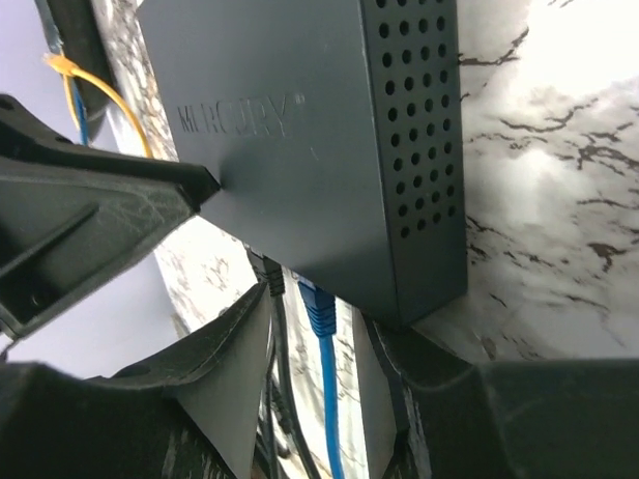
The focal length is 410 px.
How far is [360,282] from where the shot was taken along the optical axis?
0.102 metres

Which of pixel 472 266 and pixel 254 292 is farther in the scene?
pixel 254 292

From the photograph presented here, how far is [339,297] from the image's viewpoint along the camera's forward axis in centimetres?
11.4

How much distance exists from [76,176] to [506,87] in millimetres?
143

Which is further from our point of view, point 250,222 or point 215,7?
point 250,222

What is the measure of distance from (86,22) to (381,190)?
0.438 m

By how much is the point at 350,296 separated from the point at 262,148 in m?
0.051

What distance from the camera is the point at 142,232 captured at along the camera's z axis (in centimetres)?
15.2

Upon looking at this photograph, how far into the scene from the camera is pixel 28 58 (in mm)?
531

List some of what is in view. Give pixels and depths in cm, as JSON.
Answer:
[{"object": "blue plug", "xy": [316, 303], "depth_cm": 14.6}, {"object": "black plug", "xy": [268, 273], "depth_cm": 18.8}]

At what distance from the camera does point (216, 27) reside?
0.384 ft

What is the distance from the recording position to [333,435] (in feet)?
0.603

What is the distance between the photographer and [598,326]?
0.079m

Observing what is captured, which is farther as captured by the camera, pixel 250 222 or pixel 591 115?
pixel 250 222

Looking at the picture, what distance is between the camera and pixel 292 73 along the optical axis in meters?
0.094

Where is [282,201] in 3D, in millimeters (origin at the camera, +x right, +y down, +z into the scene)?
(-11, -11, 123)

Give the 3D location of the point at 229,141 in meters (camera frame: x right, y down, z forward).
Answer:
(-0.031, -0.034, 0.141)

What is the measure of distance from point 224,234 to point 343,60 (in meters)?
0.214
